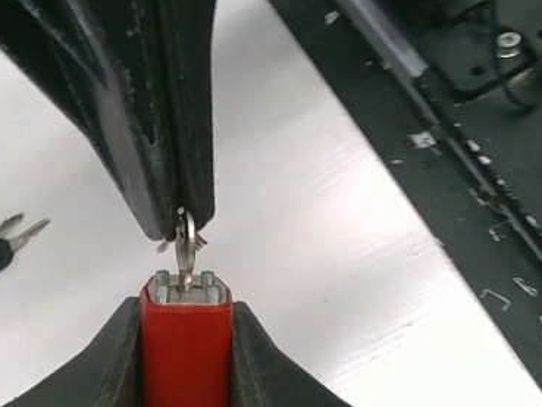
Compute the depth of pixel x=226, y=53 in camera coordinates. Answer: It's roughly 0.394 m from the lens.
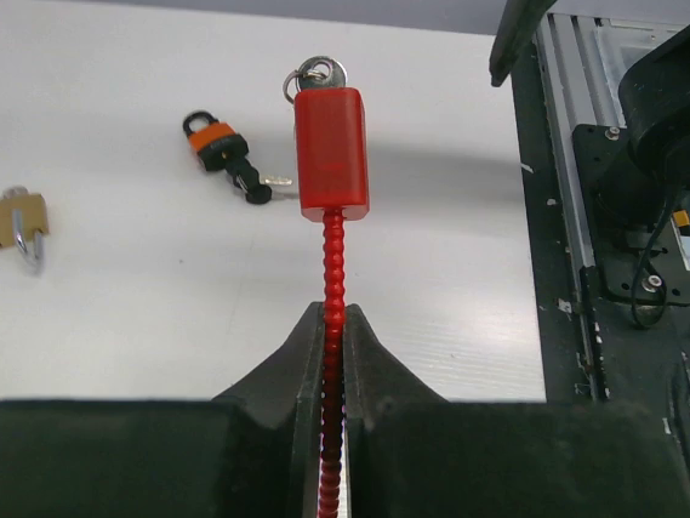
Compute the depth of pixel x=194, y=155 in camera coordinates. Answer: It's roughly 0.459 m from the lens.
